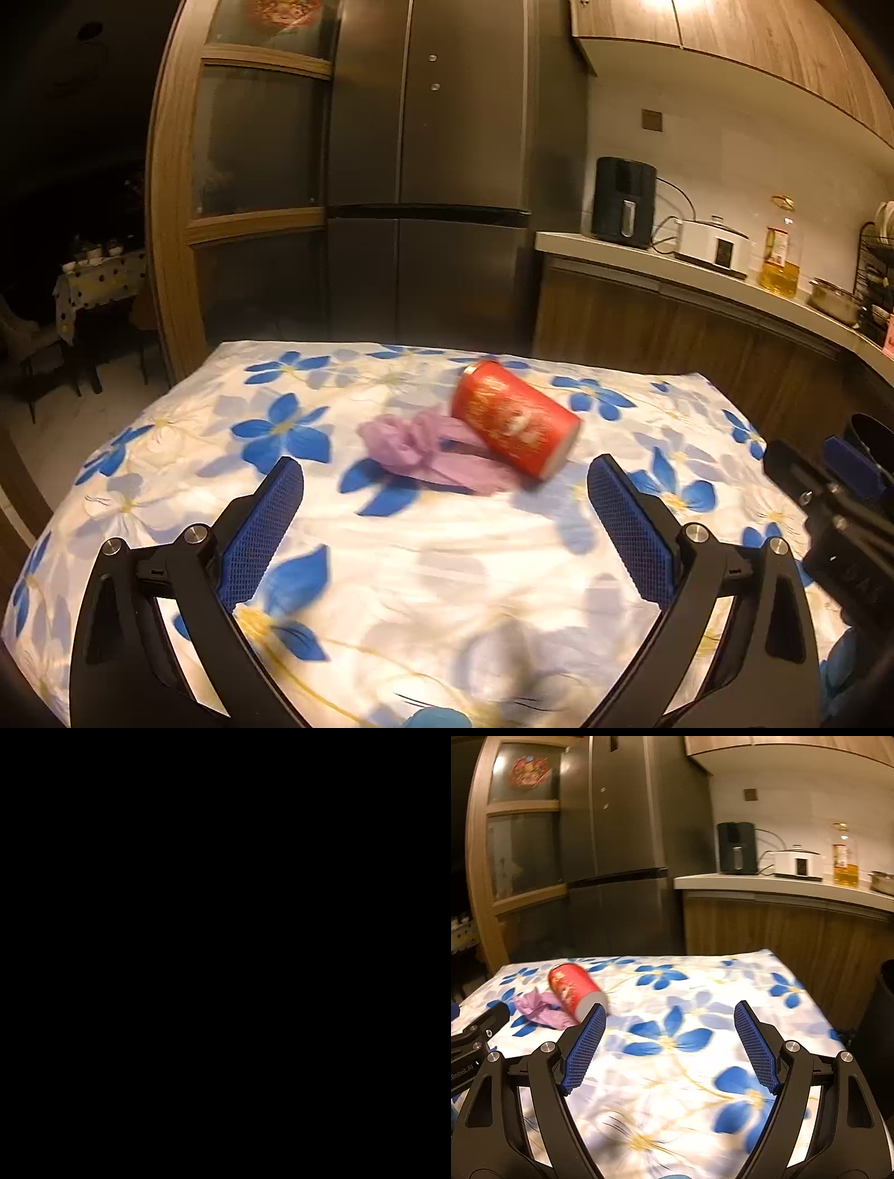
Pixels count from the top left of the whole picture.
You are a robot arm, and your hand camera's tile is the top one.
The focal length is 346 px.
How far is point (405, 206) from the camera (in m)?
0.882
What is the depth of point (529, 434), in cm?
22.2
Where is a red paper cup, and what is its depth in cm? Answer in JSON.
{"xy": [513, 427], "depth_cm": 22.8}
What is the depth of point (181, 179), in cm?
64.9
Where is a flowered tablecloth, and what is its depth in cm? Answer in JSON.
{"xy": [448, 560], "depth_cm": 17.8}
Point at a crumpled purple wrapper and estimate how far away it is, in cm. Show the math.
Pixel: (431, 453)
Endpoints: (358, 427), (501, 461)
Apparent size = sqrt((501 - 358)**2 + (461 - 427)**2) = 147 px
True size ~ 10.8 cm
Depth = focal length * true size / apparent size = 346 * 10.8 / 147 = 25.4 cm
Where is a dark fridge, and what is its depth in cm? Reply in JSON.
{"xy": [431, 185], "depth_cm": 81.4}
